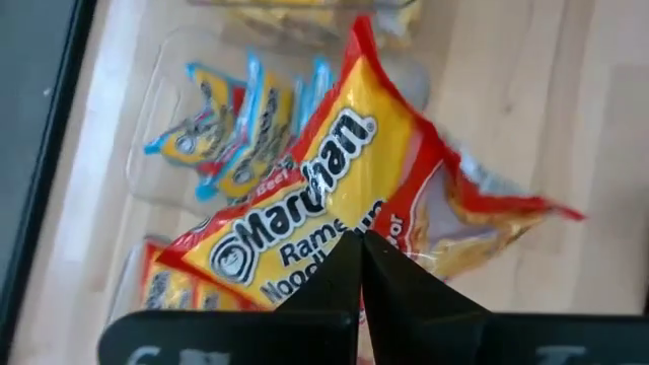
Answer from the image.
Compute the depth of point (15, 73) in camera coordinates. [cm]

I'd say 51.8 cm.

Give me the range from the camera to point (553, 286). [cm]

It's about 28.8 cm away.

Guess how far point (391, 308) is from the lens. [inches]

2.7 in from the camera.

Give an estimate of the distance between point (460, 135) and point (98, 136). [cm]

Somewhere around 48.6 cm.

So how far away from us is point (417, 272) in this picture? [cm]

7.4 cm from the camera.

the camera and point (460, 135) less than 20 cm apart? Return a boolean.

false

